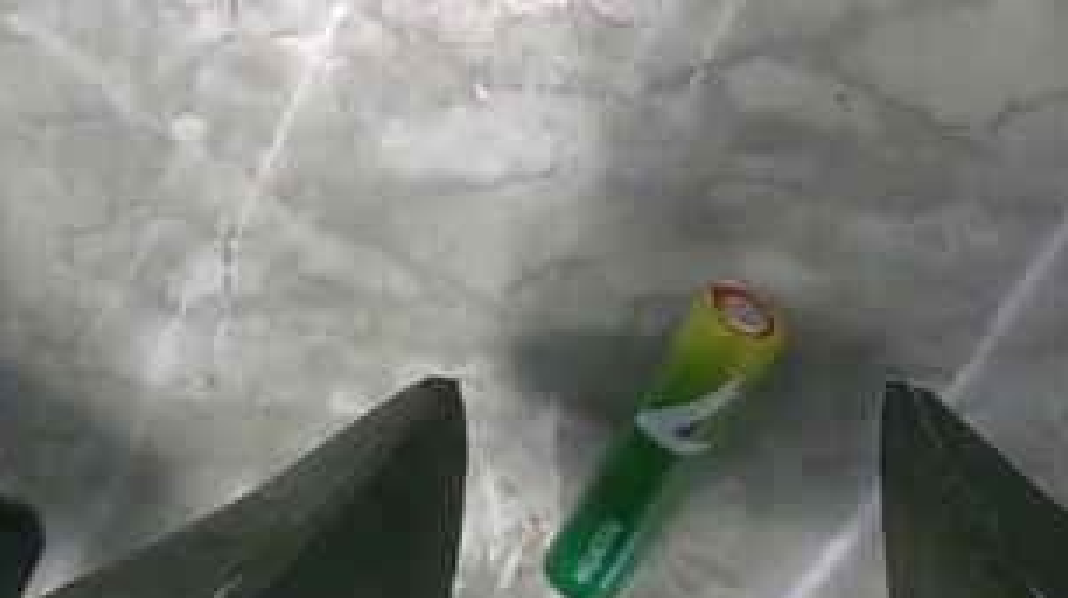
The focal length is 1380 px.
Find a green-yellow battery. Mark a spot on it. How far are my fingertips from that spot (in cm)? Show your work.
Where the fingertips would meet: at (665, 416), depth ≈ 14.9 cm
Green-yellow battery: at (726, 347), depth ≈ 14.7 cm
Ahead = object depth - fingertip depth = 14.7 - 14.9 = -0.2 cm
Right of the fingertips ≈ 0.7 cm
Down from the fingertips ≈ -0.7 cm
Total distance = sqrt(ahead^2 + right^2 + down^2) = sqrt((-0.2)^2 + 0.7^2 + (-0.7)^2) = 1.0 cm
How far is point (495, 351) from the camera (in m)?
0.160
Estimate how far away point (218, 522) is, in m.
0.102
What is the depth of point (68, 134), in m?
0.156
